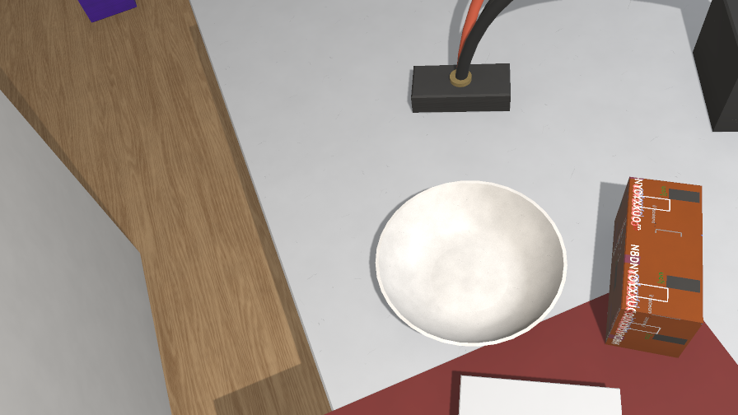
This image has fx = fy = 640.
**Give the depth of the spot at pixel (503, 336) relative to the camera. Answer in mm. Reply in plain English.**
Along the camera's viewing axis, the spot at pixel (503, 336) is 547 millimeters out.

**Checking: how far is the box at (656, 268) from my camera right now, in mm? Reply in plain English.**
Relative to the camera, the box at (656, 268) sits at a depth of 519 millimeters.

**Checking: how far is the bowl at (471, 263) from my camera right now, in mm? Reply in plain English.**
The bowl at (471, 263) has a depth from the camera of 623 millimeters.

